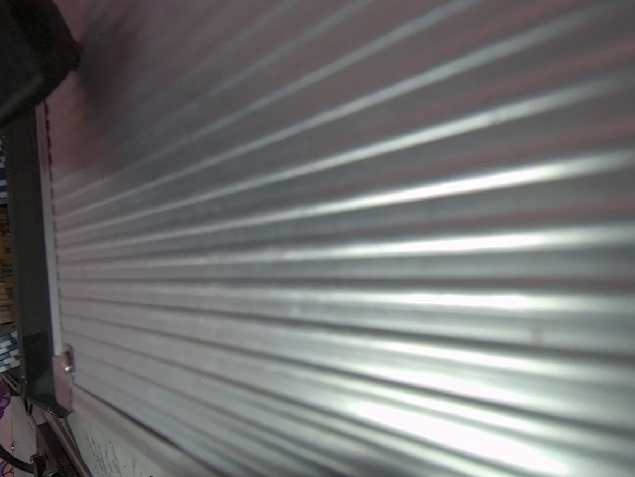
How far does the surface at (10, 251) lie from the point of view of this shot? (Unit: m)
About 0.233 m.
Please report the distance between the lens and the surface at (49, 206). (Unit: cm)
It's about 11.2 cm away.
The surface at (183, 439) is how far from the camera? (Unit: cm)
Approximately 7.4 cm.
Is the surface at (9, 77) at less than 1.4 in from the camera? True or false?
false
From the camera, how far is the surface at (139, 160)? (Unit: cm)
Depth: 7.3 cm.
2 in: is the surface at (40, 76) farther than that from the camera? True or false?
true
